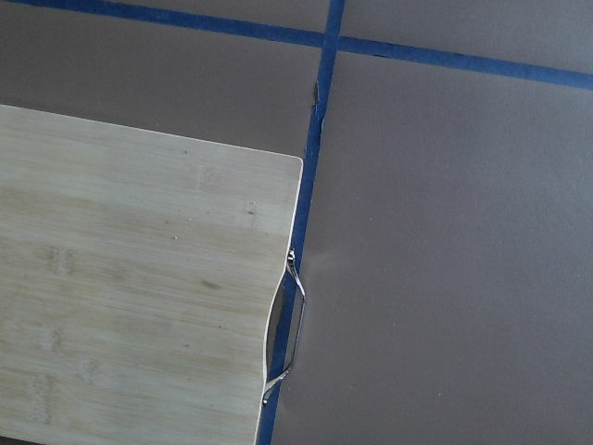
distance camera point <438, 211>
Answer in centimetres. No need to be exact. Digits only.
31
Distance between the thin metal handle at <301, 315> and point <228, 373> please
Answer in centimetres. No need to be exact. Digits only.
7
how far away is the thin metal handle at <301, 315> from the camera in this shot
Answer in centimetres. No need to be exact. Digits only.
32
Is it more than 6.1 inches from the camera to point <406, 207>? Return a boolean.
true
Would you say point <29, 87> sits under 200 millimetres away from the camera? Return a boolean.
false
